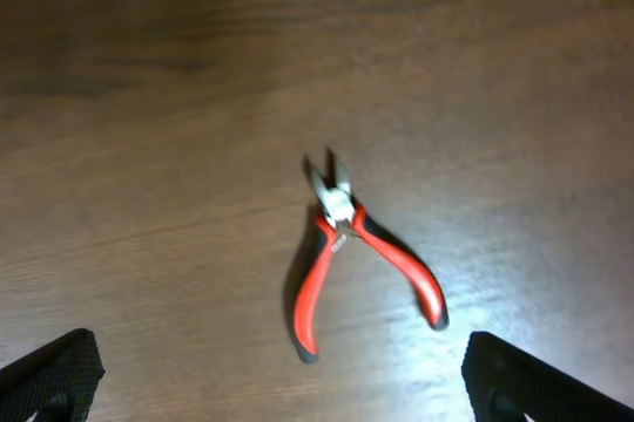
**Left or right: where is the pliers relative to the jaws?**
Right.

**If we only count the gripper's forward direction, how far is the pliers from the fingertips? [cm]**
9.8 centimetres.

